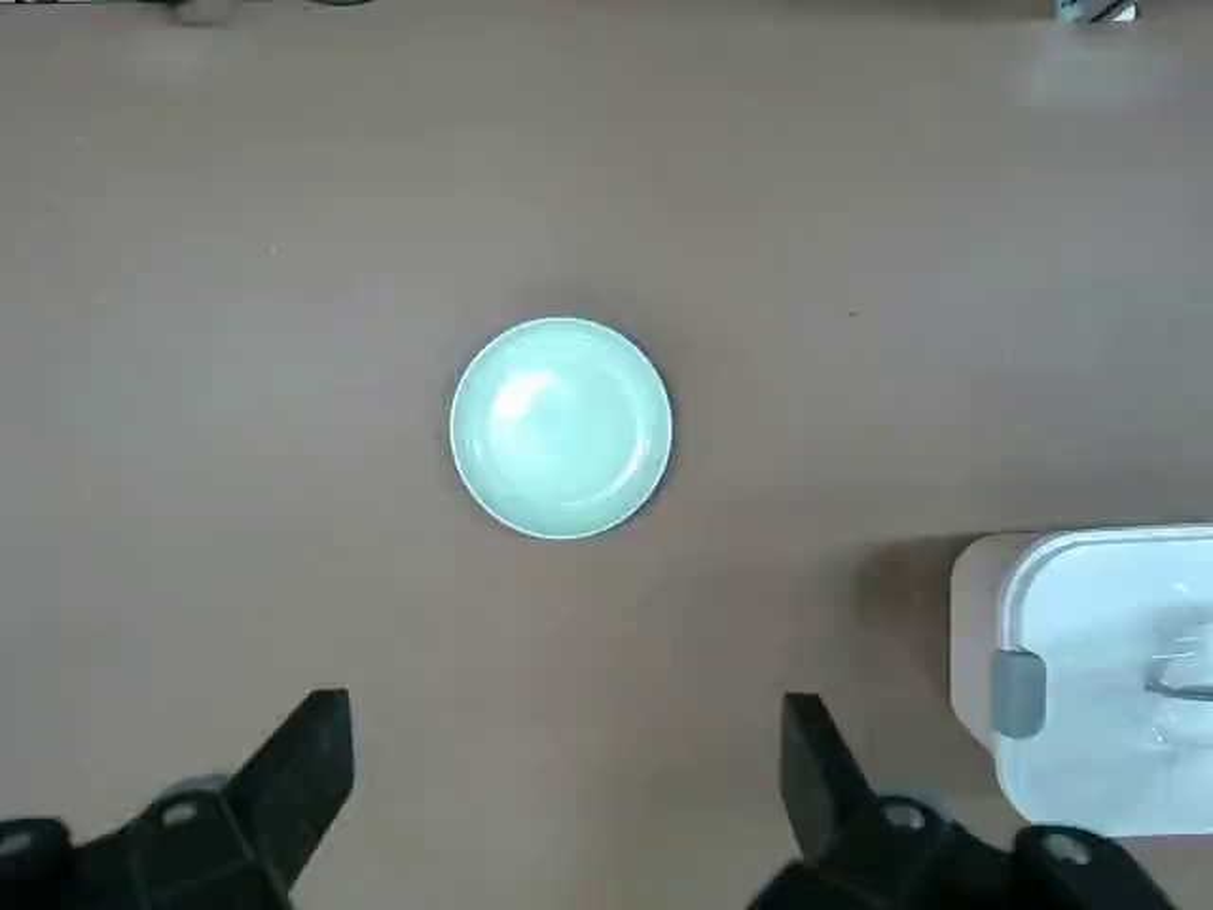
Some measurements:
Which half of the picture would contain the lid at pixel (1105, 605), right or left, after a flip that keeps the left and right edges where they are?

right

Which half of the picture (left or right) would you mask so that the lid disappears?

right

